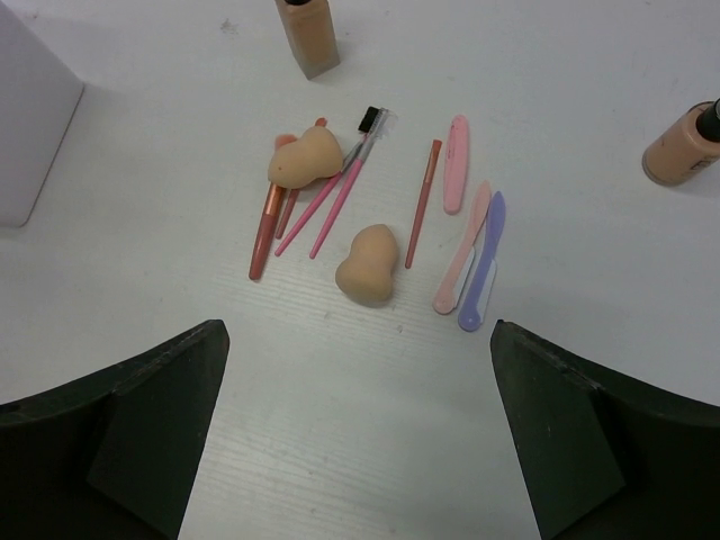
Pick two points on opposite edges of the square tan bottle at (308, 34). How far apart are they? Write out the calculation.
Physical size ≈ 3.4 cm
Opposite edges: (288, 41), (332, 27)
Apparent size = √((332 − 288)² + (41 − 27)²) = 46 px
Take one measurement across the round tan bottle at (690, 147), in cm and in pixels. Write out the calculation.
Physical size ≈ 3.4 cm
Opposite edges: (674, 123), (703, 167)
Apparent size = √((703 − 674)² + (167 − 123)²) = 53 px
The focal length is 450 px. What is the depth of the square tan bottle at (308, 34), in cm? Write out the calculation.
Depth = focal length × physical size / apparent size = 450 × 3.4 / 46 = 33.3 cm
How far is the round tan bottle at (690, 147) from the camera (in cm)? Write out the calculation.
Depth = focal length × physical size / apparent size = 450 × 3.4 / 53 = 28.9 cm
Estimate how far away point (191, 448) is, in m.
0.12
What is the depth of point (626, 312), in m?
0.30
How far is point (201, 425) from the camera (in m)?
0.13
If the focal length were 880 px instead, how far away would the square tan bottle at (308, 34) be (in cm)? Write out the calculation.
Depth = focal length × physical size / apparent size = 880 × 3.4 / 46 = 65.0 cm
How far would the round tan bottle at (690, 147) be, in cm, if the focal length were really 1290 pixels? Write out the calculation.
Depth = focal length × physical size / apparent size = 1290 × 3.4 / 53 = 82.8 cm
